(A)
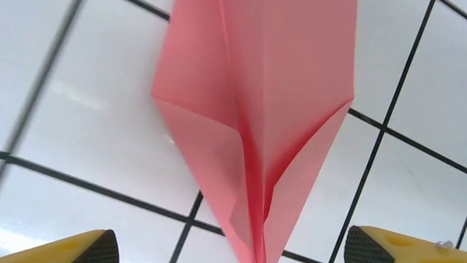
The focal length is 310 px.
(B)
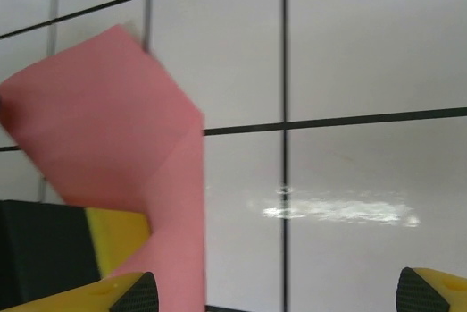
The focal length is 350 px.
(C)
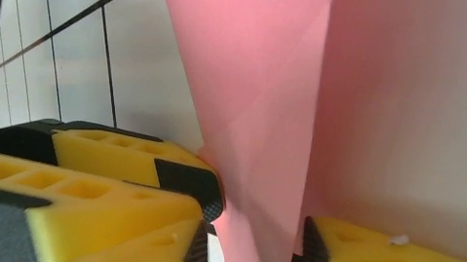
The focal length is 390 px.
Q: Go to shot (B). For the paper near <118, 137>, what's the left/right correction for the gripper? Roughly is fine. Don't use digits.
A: left one hundred five millimetres
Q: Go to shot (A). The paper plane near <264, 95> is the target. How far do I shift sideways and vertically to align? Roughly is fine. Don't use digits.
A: right twenty millimetres / up eleven millimetres
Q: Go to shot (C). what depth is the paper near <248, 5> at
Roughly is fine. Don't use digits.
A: one hundred twelve millimetres
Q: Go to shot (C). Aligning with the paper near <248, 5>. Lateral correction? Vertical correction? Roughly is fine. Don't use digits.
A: left two millimetres / up forty-six millimetres
